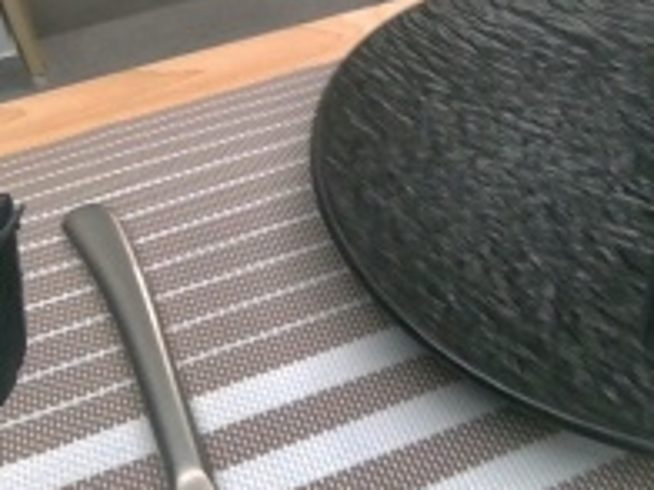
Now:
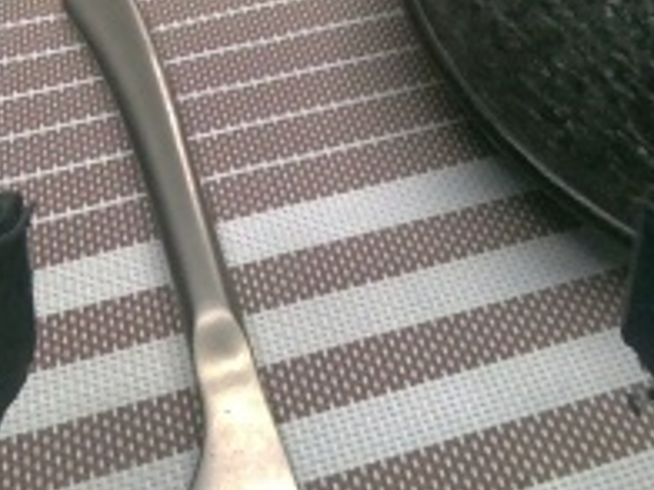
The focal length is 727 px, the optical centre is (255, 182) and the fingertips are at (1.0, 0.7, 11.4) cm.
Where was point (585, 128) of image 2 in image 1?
[464, 298]
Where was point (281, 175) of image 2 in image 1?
[239, 355]
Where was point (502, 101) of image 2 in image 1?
[396, 284]
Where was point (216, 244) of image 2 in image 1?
[190, 415]
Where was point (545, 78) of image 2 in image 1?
[434, 260]
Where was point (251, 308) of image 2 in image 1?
[221, 466]
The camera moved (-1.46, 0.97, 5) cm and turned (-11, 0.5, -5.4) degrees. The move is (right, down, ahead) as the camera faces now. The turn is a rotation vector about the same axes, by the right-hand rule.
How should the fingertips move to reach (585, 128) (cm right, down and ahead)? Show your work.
In image 1: (464, 298)
Lens distortion: small
Without the rotation = (464, 298) rotated by (11, -0.5, 5.4) degrees = (449, 176)
Parallax in x = 449 - 585 = -136 px
Pixels from centre = 449 - 255 = 194 px
Depth = (focal length * move right - pixels from centre * move ahead) / parallax = (727 * (-1.46) - 194 * 5) / (-136) = (-1061.42 - 970) / (-136) = -2031.42 / (-136) = 14.9 cm
Right of the camera = (x - centre x) * depth / focal length = (585 - 255) * 14.9 / 727 = 6.8 cm
Down from the camera = (y - centre y) * depth / focal length = (128 - 182) * 14.9 / 727 = -1.1 cm
Offset = (right, down, depth) - fingertips = (6.8, -1.1, 14.9) - (1.0, 0.7, 11.4) = (5.8, -1.8, 3.5) cm
Would the fingertips close on that exact spot? no
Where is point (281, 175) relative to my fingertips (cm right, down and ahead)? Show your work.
In image 1: (239, 355)
Lens distortion: small
Without the rotation = (239, 355) rotated by (11, -0.5, 5.4) degrees = (224, 210)
Parallax in x = 224 - 281 = -57 px
Pixels from centre = 224 - 255 = -31 px
Depth = (focal length * move right - pixels from centre * move ahead) / parallax = (727 * (-1.46) - (-31) * 5) / (-57) = (-1061.42 - (-155)) / (-57) = -906.42 / (-57) = 15.9 cm
Right of the camera = (x - centre x) * depth / focal length = (281 - 255) * 15.9 / 727 = 0.6 cm
Down from the camera = (y - centre y) * depth / focal length = (175 - 182) * 15.9 / 727 = -0.2 cm
Offset = (right, down, depth) - fingertips = (0.6, -0.2, 15.9) - (1.0, 0.7, 11.4) = (-0.4, -0.9, 4.5) cm
Would the fingertips close on that exact spot? no
